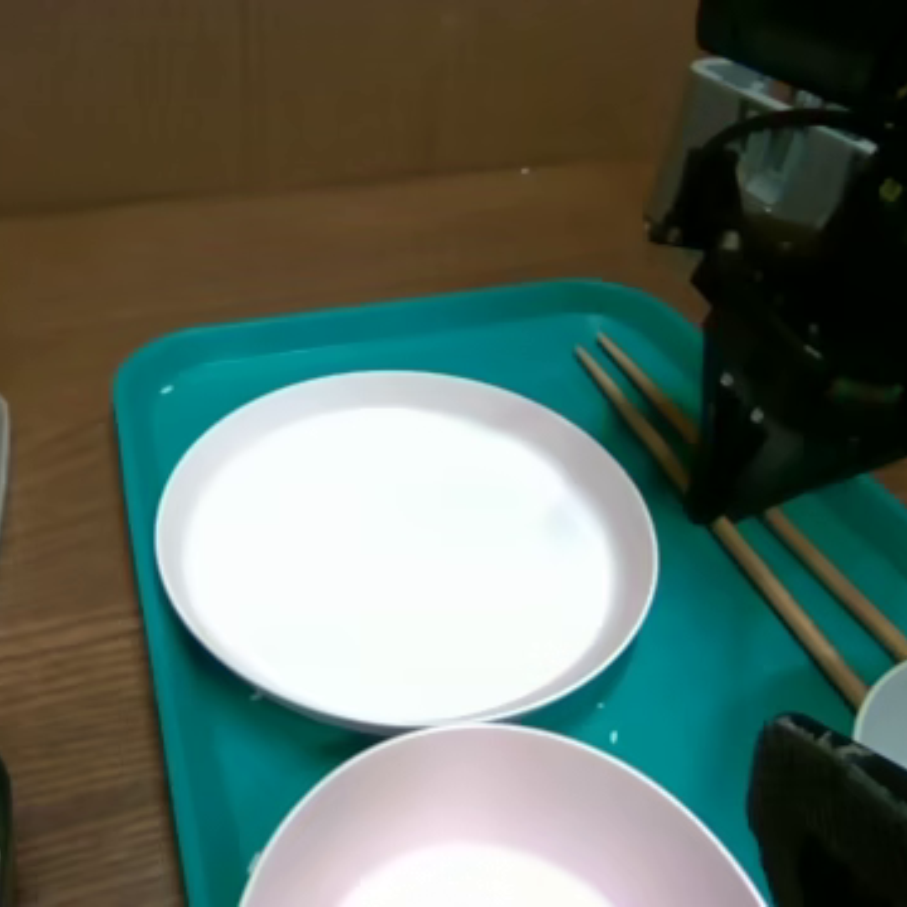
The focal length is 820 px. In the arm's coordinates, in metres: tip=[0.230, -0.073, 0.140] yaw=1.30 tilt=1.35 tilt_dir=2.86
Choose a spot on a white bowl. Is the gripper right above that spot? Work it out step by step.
White bowl: pixel (479, 815)
Spot straight below the gripper: below the image
Gap right in the image: about 0.037 m
Gap up in the image: about 0.056 m
Image right, in the arm's axes = (cos(yaw), sin(yaw)) = (cos(1.30), sin(1.30)) = (0.267, 0.964)
Image up, in the arm's axes = (-sin(yaw), cos(yaw)) = (-0.964, 0.267)
Move = gap right * image right + gap up * image up = 0.037 * (0.267, 0.964) + 0.056 * (-0.964, 0.267) = (-0.044, 0.051) m
Target = tip + move = (0.230, -0.073) + (-0.044, 0.051) = (0.186, -0.022) m
Length of the move = sqrt((-0.044)^2 + 0.051^2) = 0.067 m
Lined up (within 0.02 m)? 0.067 >= 0.02, so no
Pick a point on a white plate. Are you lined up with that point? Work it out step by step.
White plate: pixel (406, 540)
Spot straight below the gripper: below the image
Gap right in the image: about 0.024 m
Gap up in the image: about 0.178 m
Image right, in the arm's axes = (cos(yaw), sin(yaw)) = (cos(1.30), sin(1.30)) = (0.267, 0.964)
Image up, in the arm's axes = (-sin(yaw), cos(yaw)) = (-0.964, 0.267)
Move = gap right * image right + gap up * image up = 0.024 * (0.267, 0.964) + 0.178 * (-0.964, 0.267) = (-0.165, 0.071) m
Target = tip + move = (0.230, -0.073) + (-0.165, 0.071) = (0.065, -0.002) m
Length of the move = sqrt((-0.165)^2 + 0.071^2) = 0.180 m
Lined up (within 0.02 m)? 0.180 >= 0.02, so no
